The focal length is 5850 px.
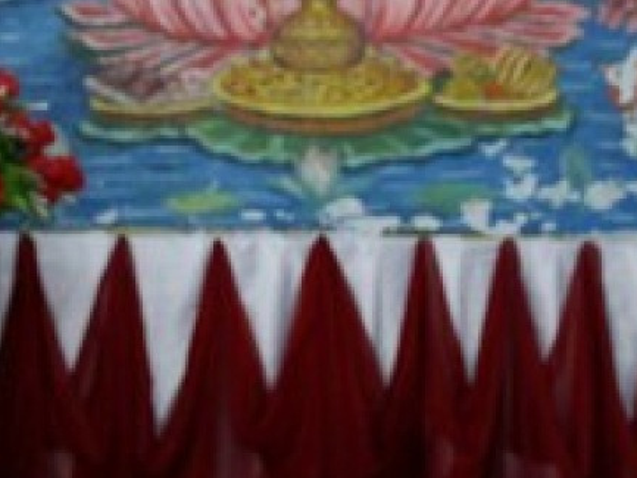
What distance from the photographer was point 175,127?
14075 mm

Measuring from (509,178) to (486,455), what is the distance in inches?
28.9

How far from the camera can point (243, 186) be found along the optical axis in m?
14.0

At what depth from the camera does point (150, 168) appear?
1405cm

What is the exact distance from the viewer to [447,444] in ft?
45.3

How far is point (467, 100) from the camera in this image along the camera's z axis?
46.4 feet

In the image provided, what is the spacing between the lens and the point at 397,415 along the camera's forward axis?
45.4ft

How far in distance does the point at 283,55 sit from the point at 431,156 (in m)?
0.44

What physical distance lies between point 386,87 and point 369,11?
191 mm

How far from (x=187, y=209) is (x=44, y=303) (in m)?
0.44

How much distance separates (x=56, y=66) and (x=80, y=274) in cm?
53

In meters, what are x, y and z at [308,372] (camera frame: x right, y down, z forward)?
(-0.02, 0.31, 13.77)

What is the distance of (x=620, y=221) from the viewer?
14.1 meters

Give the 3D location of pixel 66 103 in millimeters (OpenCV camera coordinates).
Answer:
(-604, -325, 14074)

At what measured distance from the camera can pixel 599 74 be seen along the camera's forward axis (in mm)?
14163

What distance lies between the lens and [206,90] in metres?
14.1

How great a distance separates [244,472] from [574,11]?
139 cm

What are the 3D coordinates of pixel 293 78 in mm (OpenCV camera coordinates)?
(-60, -387, 14113)
